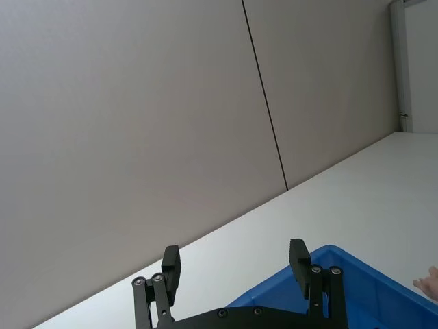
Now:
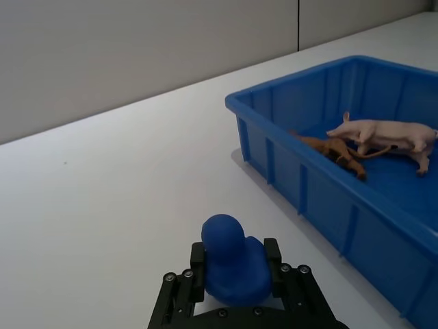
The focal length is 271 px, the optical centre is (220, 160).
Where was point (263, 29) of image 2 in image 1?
[251, 181]
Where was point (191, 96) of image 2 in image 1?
[190, 264]
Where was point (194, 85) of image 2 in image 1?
[194, 245]
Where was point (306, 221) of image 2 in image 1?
out of view
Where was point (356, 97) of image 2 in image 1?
hidden
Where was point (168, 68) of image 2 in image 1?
[168, 234]
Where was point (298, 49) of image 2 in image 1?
[287, 188]
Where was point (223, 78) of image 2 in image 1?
[220, 234]
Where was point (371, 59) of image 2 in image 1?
[342, 254]
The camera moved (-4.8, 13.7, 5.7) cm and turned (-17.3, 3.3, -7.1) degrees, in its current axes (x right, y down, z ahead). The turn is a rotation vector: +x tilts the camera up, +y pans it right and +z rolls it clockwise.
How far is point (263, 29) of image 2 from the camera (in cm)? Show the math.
Match in image 1: (251, 181)
Lens distortion: small
With the camera's turn undone = (251, 181) rotated by (17.3, -3.3, 7.1) degrees = (238, 101)
Disparity in y = 101 - 29 = 72 px
Pixels from centre = 101 - 160 = -59 px
Depth = (focal length * move down - pixels from centre * move ahead) / disparity = (271 * 13.7 - (-59) * 5.7) / 72 = (3712.7 - (-336.3)) / 72 = 4049 / 72 = 56.2 cm
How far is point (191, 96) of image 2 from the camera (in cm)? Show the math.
Match in image 1: (190, 264)
Lens distortion: small
With the camera's turn undone = (190, 264) rotated by (17.3, -3.3, 7.1) degrees = (169, 173)
Disparity in y = 173 - 96 = 77 px
Pixels from centre = 173 - 160 = 13 px
Depth = (focal length * move down - pixels from centre * move ahead) / disparity = (271 * 13.7 - 13 * 5.7) / 77 = (3712.7 - 74.1) / 77 = 3638.6 / 77 = 47.3 cm
